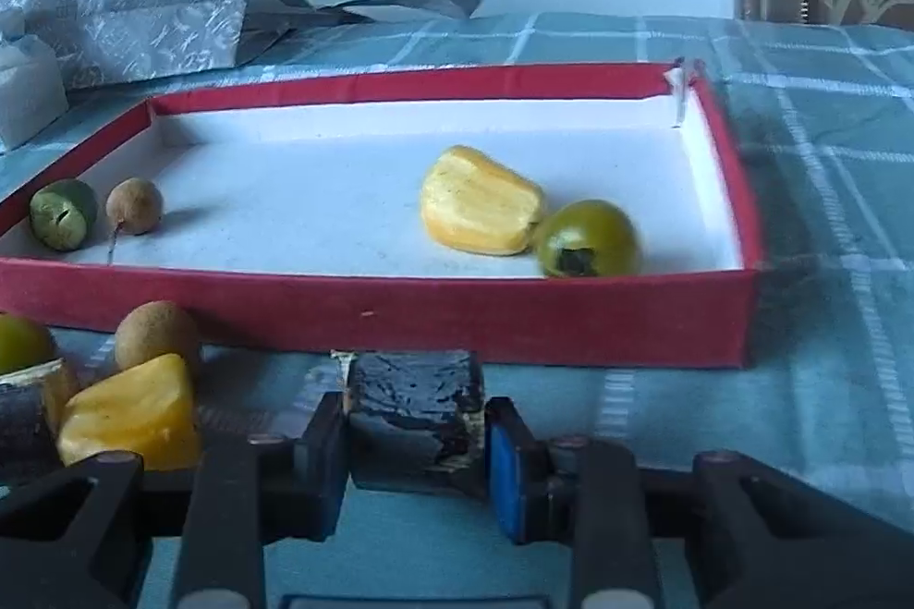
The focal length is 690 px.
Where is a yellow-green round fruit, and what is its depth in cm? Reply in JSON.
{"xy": [591, 236], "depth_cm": 20.9}
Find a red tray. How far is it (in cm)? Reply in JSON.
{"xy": [293, 240], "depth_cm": 28.7}
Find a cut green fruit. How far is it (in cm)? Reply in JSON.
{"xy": [62, 211], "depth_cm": 29.6}
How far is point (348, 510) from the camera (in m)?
0.167
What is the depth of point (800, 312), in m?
0.207
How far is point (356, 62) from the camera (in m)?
0.516
